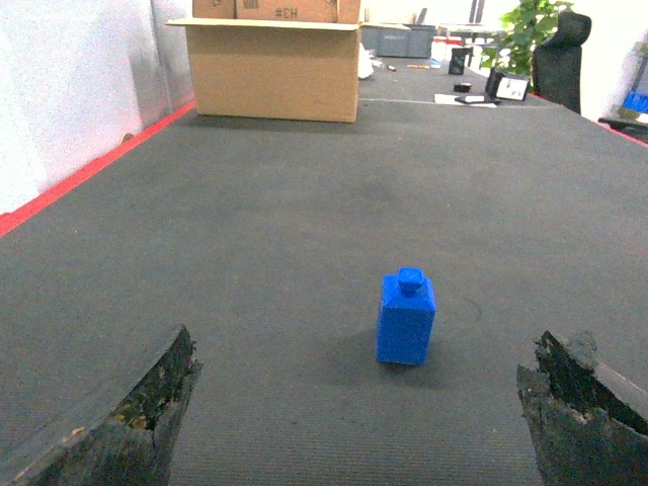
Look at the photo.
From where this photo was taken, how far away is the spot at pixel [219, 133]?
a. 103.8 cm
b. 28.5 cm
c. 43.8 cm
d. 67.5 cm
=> a
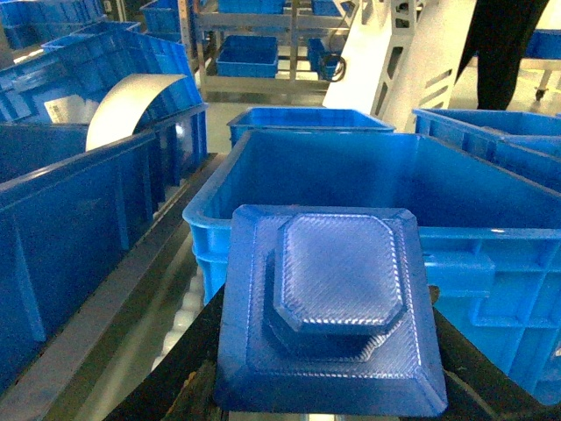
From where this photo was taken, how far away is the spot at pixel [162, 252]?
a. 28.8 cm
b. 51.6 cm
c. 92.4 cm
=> b
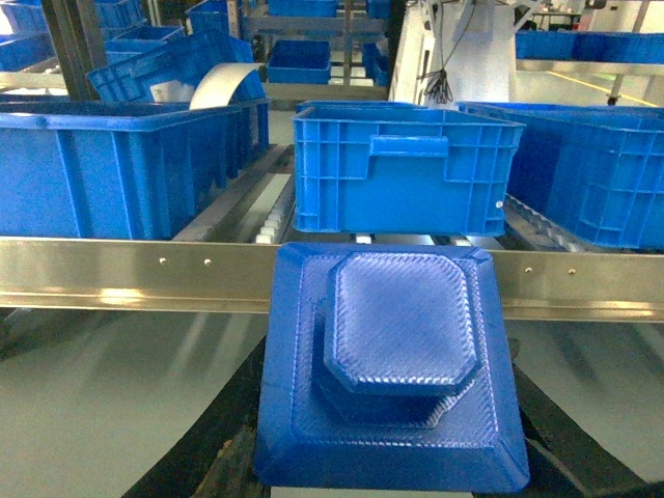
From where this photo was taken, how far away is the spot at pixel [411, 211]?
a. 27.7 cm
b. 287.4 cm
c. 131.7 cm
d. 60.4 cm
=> d
